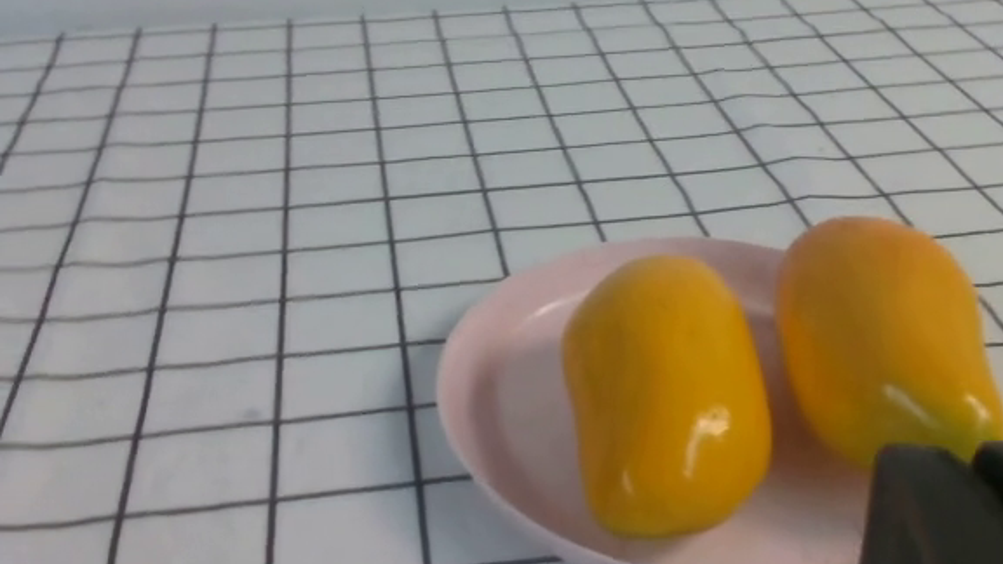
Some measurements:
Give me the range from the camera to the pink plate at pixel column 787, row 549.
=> It's 33.4 centimetres away.
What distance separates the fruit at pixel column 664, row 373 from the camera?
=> 32.4 centimetres from the camera.
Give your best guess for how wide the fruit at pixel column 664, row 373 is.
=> Around 6.0 centimetres across.
